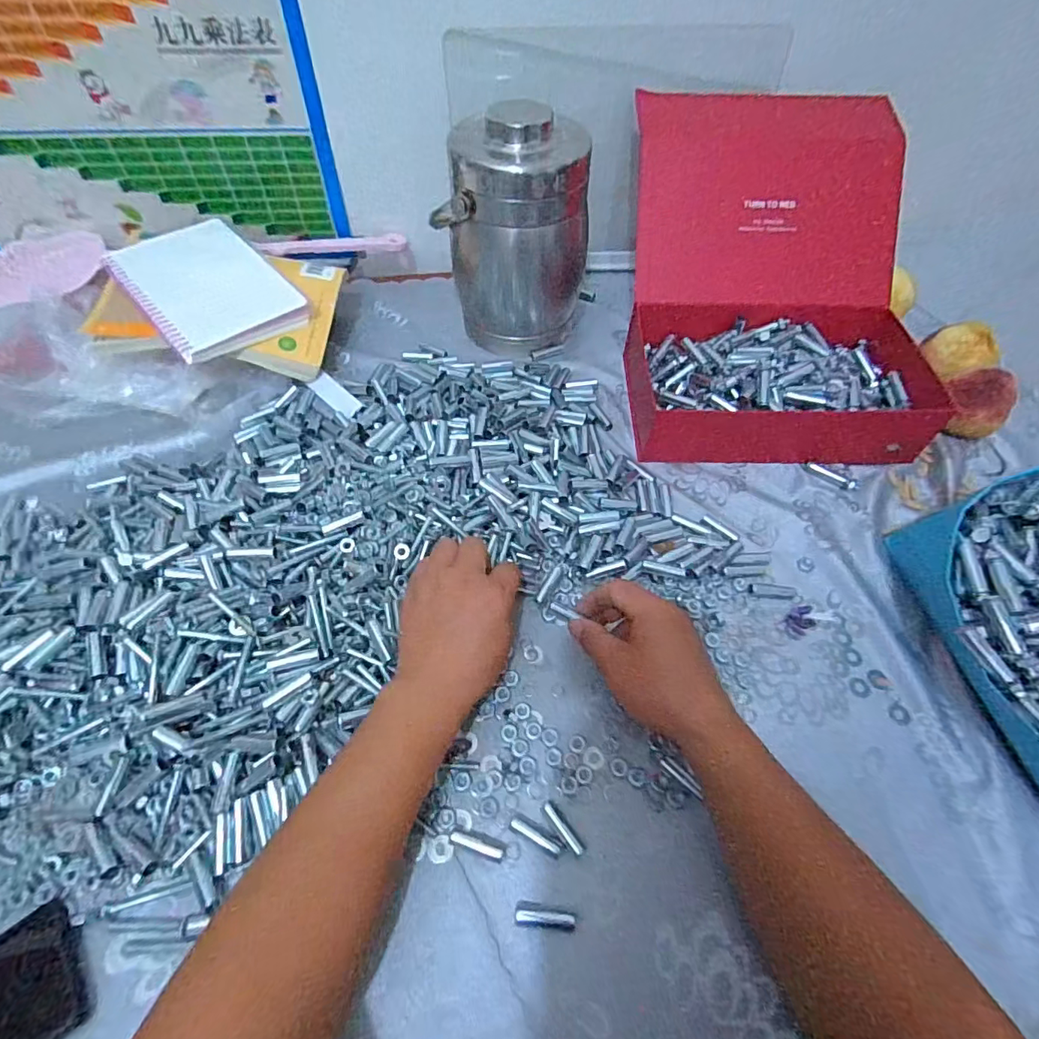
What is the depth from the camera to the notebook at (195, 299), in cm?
60.6
